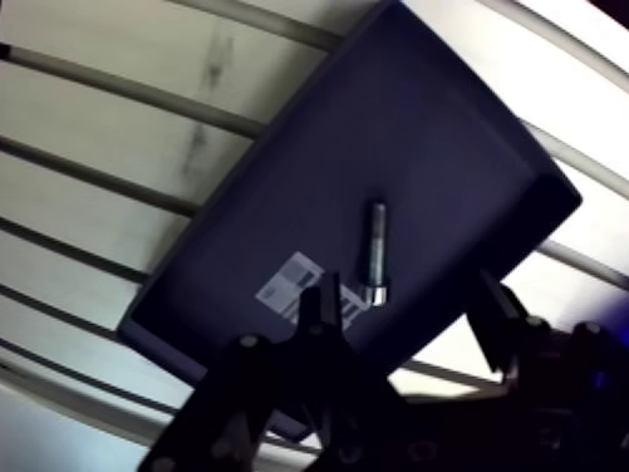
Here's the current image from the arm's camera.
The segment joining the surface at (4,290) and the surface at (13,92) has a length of 13.3cm.
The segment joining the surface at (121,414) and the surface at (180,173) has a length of 19.1cm.
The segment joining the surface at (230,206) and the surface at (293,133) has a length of 4.7cm.
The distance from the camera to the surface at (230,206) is 22.7cm.
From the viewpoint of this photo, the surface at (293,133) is 21.1cm away.
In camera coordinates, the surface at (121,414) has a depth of 30.6cm.
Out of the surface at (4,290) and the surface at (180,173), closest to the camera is the surface at (180,173).
